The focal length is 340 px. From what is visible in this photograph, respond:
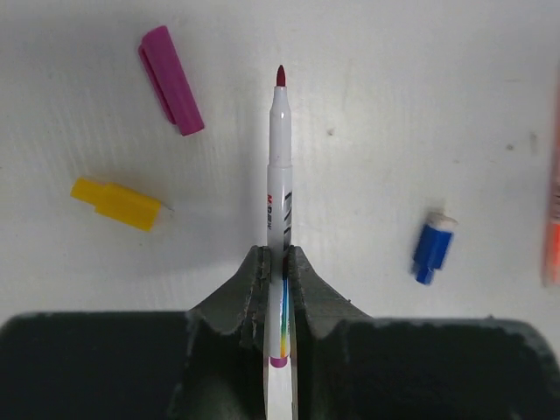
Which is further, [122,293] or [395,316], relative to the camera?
[395,316]

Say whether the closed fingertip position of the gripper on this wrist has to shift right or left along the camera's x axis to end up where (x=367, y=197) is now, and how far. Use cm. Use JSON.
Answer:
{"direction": "right", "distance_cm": 4.6}

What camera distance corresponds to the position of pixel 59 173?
14.6cm

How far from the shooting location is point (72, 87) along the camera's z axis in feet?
0.453

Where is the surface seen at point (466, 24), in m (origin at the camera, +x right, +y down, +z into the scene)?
(0.093, -0.094, 0.168)

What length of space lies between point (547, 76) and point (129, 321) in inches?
9.41

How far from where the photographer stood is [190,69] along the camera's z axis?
146mm

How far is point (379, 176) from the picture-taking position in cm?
18.1

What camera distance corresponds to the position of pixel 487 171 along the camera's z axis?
195 millimetres

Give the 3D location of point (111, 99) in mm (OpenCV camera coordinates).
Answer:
(-71, -48, 143)

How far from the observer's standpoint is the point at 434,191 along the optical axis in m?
0.191

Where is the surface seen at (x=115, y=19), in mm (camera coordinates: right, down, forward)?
(-66, -77, 135)

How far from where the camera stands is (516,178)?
20.1cm

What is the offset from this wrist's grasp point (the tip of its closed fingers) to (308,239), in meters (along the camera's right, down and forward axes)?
(0.015, -0.004, 0.032)

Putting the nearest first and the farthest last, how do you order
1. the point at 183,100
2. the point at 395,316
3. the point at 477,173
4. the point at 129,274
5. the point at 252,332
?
the point at 252,332 < the point at 183,100 < the point at 129,274 < the point at 477,173 < the point at 395,316

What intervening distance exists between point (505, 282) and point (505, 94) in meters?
0.119

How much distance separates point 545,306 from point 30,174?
1.041 feet

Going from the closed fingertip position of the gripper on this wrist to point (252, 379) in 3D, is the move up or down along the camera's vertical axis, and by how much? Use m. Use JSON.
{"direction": "down", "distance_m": 0.019}

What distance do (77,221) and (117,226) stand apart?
0.017 meters

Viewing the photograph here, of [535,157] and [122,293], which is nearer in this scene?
[122,293]

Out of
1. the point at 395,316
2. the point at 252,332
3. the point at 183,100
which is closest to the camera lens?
the point at 252,332

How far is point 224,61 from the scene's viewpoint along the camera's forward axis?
14.9cm

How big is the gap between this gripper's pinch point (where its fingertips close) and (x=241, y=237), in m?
0.031

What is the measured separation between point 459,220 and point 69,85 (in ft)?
0.686

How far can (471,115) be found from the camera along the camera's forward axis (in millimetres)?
183

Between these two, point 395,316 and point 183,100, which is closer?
point 183,100

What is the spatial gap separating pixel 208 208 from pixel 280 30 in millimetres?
87
